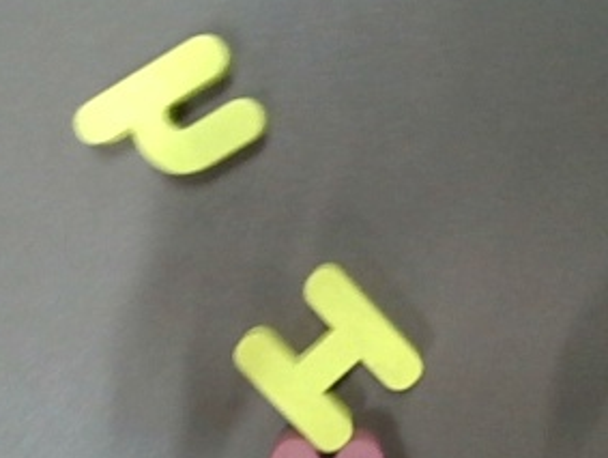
Guess how far the point at (346,29) is from the lens.
Answer: About 0.177 m.
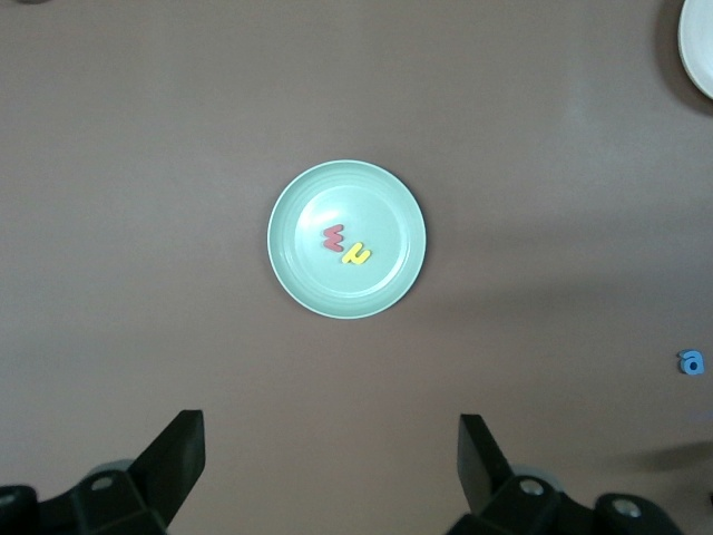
Guess how far the point at (18,250) is from the lens.
Answer: About 0.592 m.
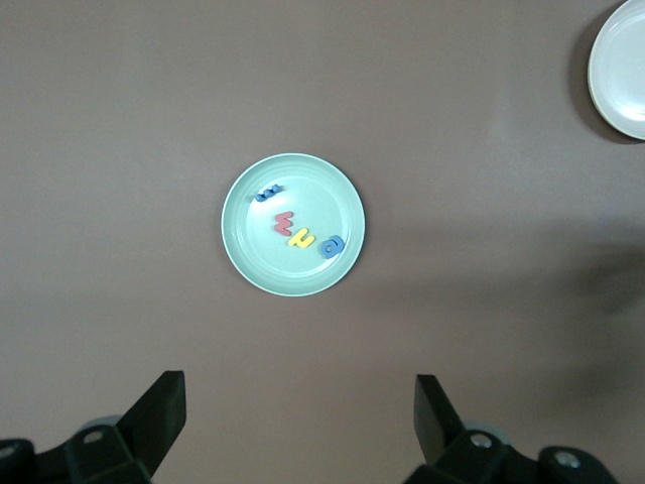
Guess how far the point at (90,155) is from the lens.
Answer: About 0.557 m.
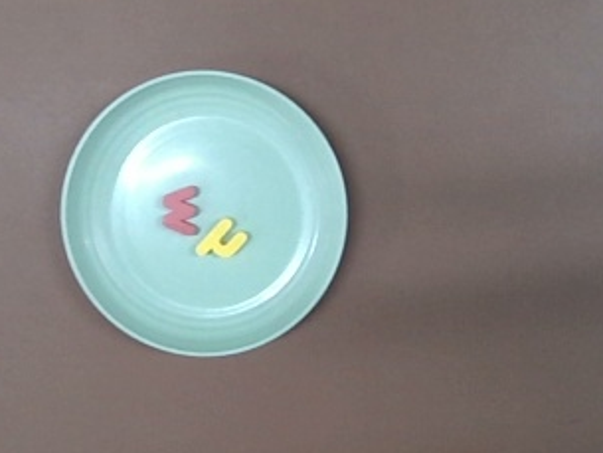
Guess how far the point at (182,74) is from the lens.
Answer: About 0.520 m.
